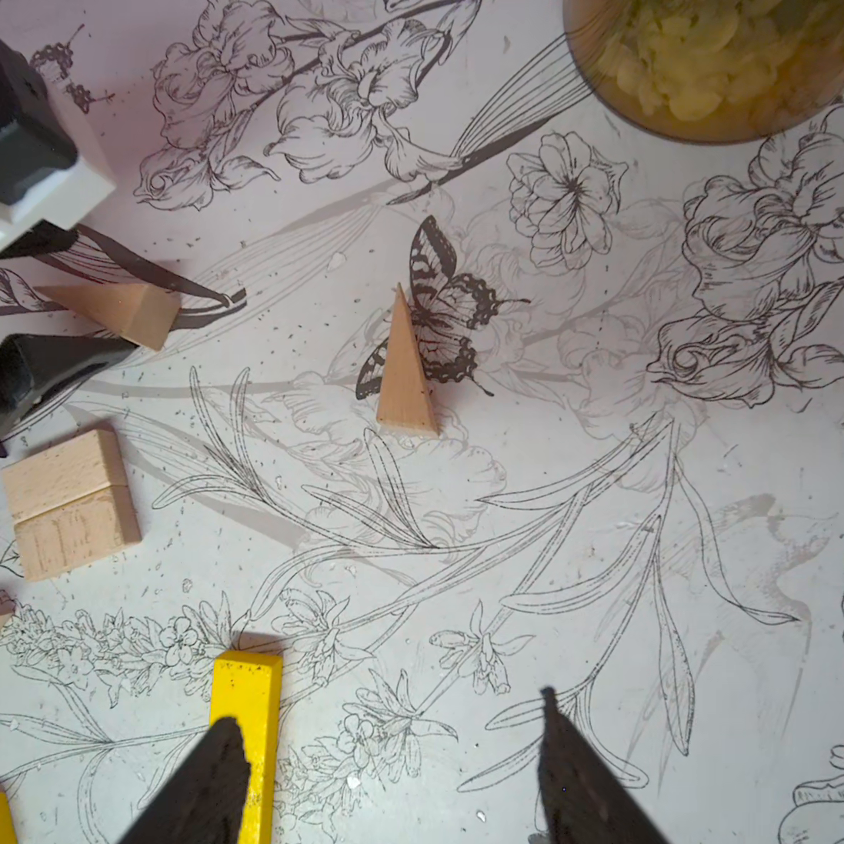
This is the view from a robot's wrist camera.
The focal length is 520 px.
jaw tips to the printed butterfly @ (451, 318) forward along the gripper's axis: 19.5 centimetres
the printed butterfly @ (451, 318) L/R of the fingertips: right
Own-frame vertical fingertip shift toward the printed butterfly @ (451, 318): up
